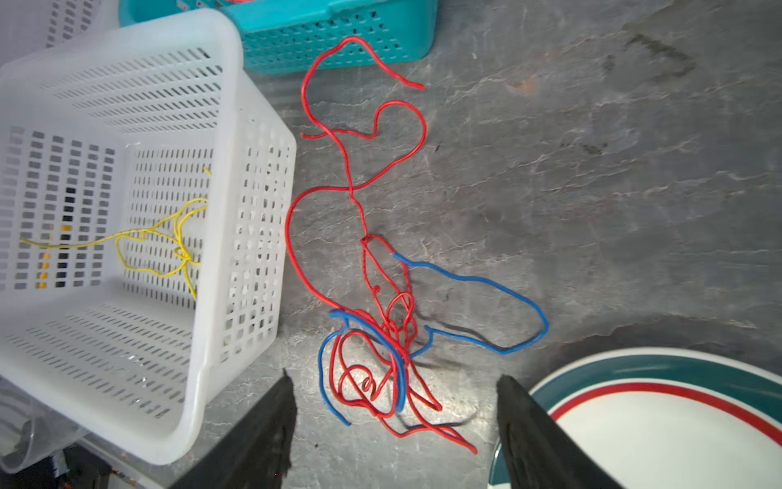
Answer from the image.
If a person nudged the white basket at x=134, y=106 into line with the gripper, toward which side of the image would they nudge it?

right

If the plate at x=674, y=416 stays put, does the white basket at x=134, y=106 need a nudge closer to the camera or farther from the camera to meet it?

closer

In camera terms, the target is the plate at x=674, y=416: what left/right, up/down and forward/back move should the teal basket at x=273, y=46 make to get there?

260 mm right, 240 mm down, 57 mm back

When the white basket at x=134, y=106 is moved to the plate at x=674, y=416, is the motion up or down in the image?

down

